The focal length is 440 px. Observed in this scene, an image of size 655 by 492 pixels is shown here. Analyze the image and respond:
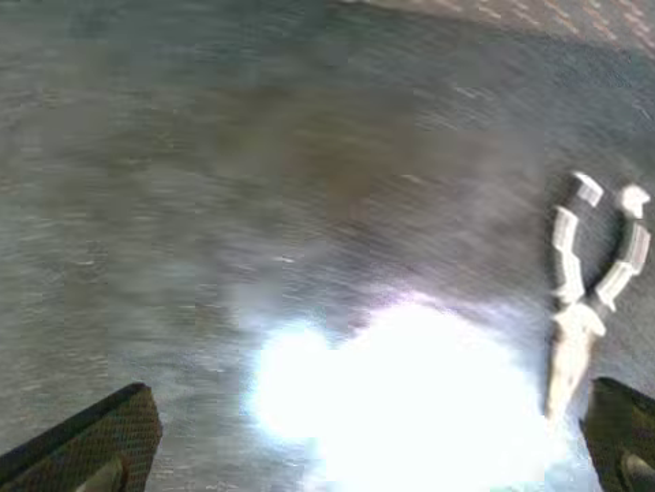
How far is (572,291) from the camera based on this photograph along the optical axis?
289 millimetres

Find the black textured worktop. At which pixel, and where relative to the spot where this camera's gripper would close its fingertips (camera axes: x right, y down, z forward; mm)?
(138, 163), offset (-135, -92, 212)

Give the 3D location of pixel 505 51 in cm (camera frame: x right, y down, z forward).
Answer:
(12.1, -13.2, 29.1)

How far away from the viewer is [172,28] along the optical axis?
307mm

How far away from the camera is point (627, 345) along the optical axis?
28.9 cm

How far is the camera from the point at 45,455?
0.073 m

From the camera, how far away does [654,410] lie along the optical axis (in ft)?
0.226

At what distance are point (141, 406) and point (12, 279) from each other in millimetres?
272

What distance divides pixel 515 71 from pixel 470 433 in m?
0.248

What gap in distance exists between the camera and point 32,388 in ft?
1.013

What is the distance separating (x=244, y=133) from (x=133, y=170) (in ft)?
0.261

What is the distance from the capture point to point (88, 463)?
8.2 cm

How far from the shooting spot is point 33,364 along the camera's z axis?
309mm

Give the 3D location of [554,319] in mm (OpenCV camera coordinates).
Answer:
(156, 50, 291)

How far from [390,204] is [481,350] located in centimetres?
11.7
